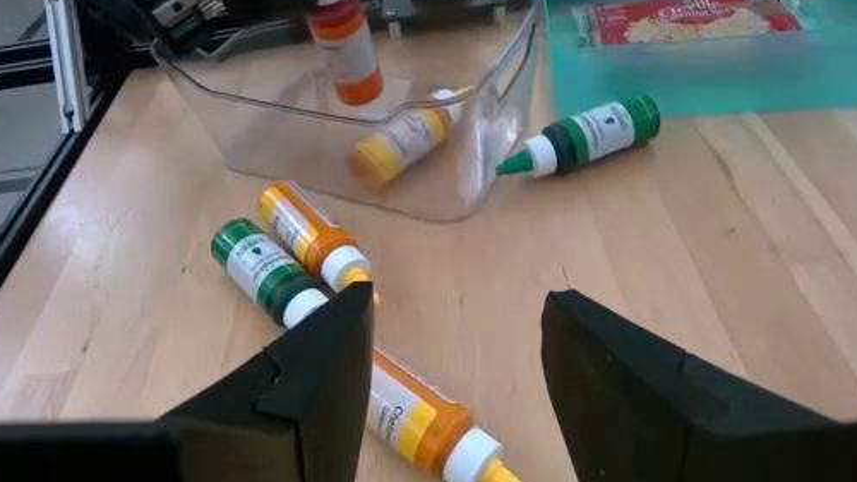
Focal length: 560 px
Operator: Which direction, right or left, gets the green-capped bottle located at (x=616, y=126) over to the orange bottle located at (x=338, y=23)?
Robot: left
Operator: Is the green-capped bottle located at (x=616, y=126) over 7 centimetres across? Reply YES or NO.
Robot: NO
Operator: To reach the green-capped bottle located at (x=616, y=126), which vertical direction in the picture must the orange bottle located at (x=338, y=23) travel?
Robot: down
